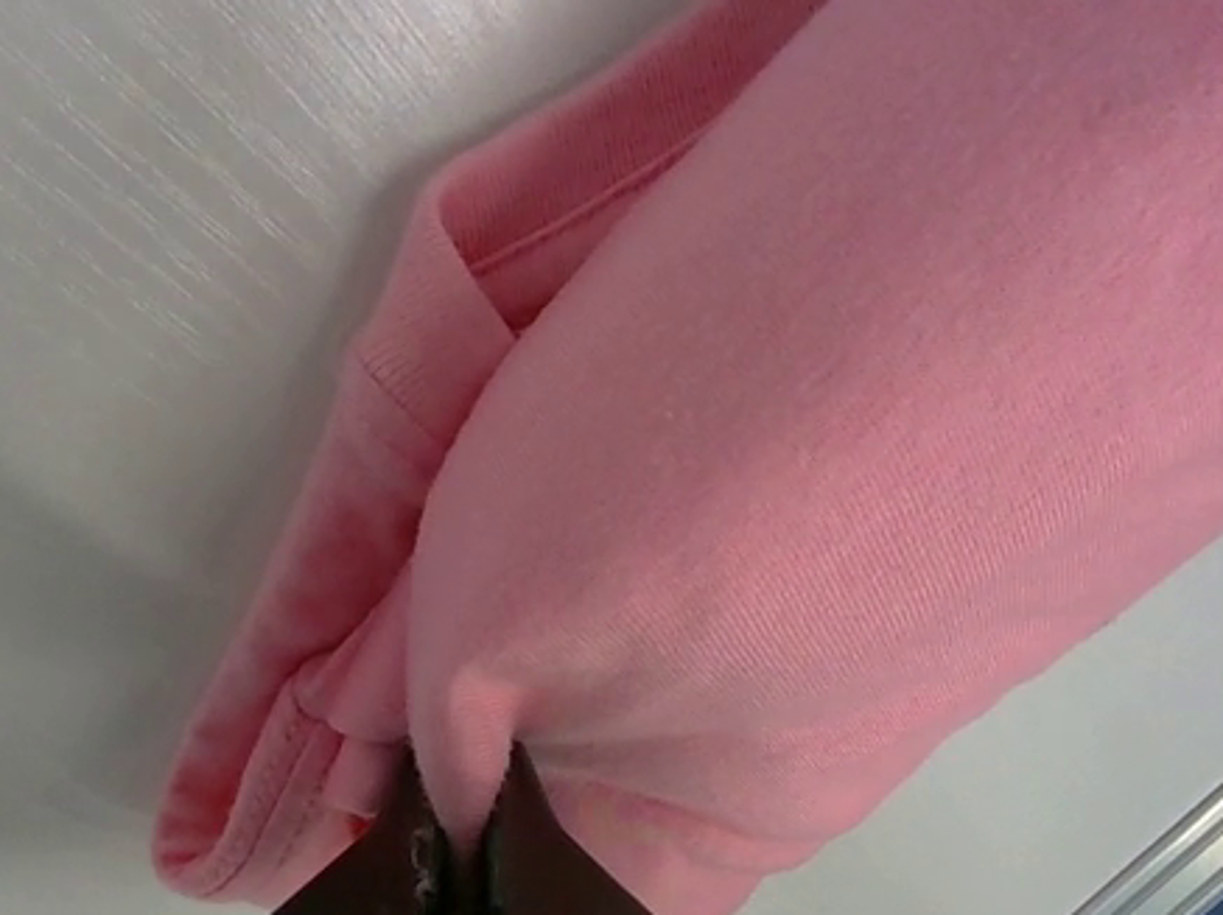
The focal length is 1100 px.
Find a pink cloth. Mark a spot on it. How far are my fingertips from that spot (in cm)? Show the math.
Where the fingertips would meet: at (462, 763), depth ~ 14.9 cm
Pink cloth: at (799, 381), depth ~ 10.4 cm
Ahead = object depth - fingertip depth = 10.4 - 14.9 = -4.5 cm
Right of the fingertips ~ 3.3 cm
Down from the fingertips ~ -4.2 cm
Straight-line distance = sqrt(ahead**2 + right**2 + down**2) = sqrt((-4.5)**2 + 3.3**2 + (-4.2)**2) = 7.0 cm
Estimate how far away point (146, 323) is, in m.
0.116
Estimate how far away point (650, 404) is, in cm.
10.8
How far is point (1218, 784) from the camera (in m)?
0.295
